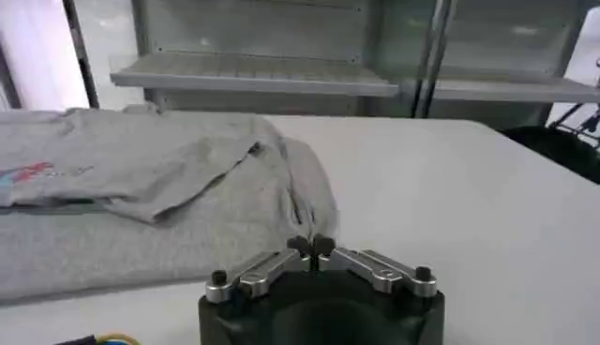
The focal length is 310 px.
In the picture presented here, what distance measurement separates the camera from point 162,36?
1223mm

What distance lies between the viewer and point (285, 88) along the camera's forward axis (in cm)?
100.0

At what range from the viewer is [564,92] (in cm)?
121.6

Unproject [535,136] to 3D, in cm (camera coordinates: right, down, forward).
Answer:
(96.0, -17.3, 127.0)

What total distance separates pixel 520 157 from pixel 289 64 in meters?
0.962

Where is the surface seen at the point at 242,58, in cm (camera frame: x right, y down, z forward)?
(-24.3, -47.4, 122.6)

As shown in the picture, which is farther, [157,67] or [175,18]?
[175,18]

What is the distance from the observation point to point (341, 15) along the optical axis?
4.180 feet

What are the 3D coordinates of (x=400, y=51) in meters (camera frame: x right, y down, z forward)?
(0.338, -0.443, 1.076)

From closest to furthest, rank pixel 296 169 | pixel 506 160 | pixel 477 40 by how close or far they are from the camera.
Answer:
pixel 296 169
pixel 506 160
pixel 477 40

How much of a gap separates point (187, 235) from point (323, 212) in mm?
113

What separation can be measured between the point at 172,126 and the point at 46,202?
189 millimetres

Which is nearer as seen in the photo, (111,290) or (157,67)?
(111,290)

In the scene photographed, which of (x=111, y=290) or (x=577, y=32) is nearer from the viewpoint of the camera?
(x=111, y=290)

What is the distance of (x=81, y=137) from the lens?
36.8 cm

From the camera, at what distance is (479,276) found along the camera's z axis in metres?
0.218

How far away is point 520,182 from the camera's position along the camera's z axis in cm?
35.2

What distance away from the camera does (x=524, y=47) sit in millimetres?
1440

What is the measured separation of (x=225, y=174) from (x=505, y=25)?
1.614m

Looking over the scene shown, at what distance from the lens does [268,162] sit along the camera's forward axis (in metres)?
0.328

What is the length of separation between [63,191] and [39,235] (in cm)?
4.3

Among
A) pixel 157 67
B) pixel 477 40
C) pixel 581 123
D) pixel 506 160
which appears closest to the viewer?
pixel 506 160

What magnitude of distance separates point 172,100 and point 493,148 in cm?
124.7
